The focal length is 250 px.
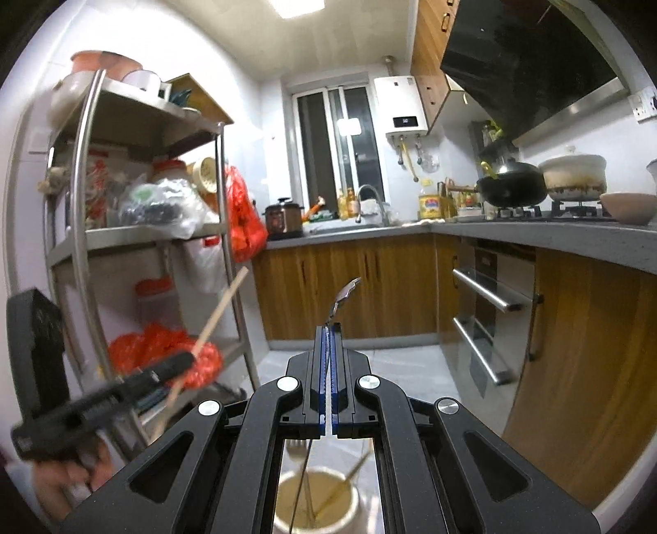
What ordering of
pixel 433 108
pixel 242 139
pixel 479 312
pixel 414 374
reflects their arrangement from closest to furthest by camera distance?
pixel 479 312, pixel 414 374, pixel 433 108, pixel 242 139

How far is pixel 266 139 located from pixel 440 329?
6.575ft

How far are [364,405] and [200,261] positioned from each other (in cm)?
100.1

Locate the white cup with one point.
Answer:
(316,507)

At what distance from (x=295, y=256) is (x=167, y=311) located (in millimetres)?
948

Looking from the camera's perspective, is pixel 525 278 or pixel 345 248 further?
pixel 345 248

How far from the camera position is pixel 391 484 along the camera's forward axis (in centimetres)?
4.3

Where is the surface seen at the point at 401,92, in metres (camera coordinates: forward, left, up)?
(1.597, -0.583, 1.444)

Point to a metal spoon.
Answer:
(343, 294)

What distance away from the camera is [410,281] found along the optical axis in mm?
1486

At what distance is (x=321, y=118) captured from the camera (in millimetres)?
2057

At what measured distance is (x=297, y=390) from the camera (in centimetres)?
7.6

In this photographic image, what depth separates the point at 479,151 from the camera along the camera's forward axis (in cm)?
141.6

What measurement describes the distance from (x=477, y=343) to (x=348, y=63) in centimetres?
244.4

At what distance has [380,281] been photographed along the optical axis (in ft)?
5.001

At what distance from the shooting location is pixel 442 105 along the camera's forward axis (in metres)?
1.183

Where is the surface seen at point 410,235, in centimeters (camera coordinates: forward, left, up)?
(144.1, -48.0, 21.3)

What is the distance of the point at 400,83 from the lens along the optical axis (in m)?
1.579

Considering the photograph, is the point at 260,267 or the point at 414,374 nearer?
the point at 414,374
